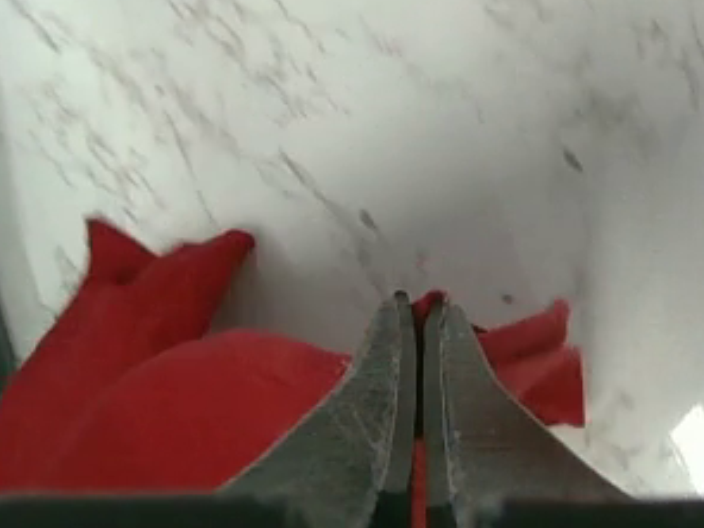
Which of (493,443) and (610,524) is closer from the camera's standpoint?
(610,524)

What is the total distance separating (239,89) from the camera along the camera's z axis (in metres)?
0.570

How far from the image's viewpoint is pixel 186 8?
0.587m

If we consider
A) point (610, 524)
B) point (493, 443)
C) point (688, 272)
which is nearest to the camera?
point (610, 524)

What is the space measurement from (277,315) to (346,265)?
0.064 metres

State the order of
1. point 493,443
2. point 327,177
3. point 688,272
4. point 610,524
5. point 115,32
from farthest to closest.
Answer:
point 115,32 → point 327,177 → point 688,272 → point 493,443 → point 610,524

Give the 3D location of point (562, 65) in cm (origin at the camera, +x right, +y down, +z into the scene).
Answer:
(10.3, -9.7, 44.2)

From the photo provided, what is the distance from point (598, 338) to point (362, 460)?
1.268 feet

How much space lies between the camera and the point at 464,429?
0.093 m

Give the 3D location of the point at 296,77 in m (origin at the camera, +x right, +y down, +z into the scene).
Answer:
(-0.032, -0.109, 0.542)

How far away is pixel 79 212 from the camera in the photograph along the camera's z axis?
2.224 ft

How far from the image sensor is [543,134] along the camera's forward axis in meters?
0.453

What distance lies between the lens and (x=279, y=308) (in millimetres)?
576

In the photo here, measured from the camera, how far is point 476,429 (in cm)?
9.3

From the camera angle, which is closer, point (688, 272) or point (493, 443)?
point (493, 443)

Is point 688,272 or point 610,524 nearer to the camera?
point 610,524

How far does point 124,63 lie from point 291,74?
144 millimetres

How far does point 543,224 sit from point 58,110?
0.384 m

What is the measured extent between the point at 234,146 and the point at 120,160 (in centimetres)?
10.7

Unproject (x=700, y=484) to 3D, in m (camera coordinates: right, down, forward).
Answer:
(0.164, 0.103, 0.432)

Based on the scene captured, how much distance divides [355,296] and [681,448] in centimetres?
19.8

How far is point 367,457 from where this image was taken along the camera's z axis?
0.284ft

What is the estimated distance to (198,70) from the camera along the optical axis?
587mm
